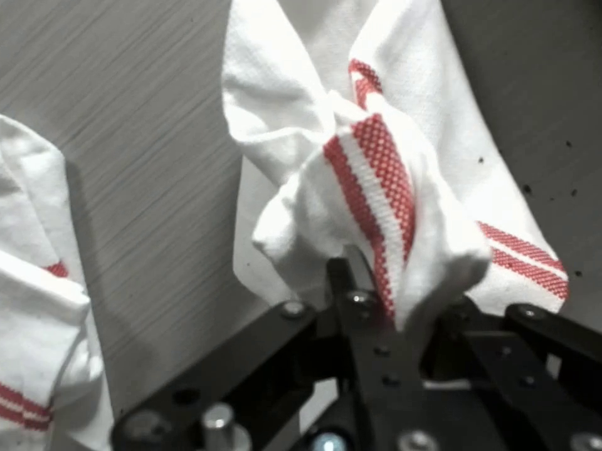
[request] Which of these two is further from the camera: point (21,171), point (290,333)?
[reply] point (21,171)
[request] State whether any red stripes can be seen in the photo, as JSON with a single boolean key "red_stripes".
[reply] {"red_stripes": true}
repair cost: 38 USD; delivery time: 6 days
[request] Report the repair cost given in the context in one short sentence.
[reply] The repair cost is 38 USD.
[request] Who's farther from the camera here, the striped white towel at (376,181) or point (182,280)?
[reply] point (182,280)
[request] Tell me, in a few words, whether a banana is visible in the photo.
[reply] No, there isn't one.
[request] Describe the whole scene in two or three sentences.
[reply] A black robotic gripper is holding a bunched-up white cloth with red stripes above a gray surface. Another white cloth with red markings lies at the left edge, and a few small dark specks are scattered on the surface at the right.
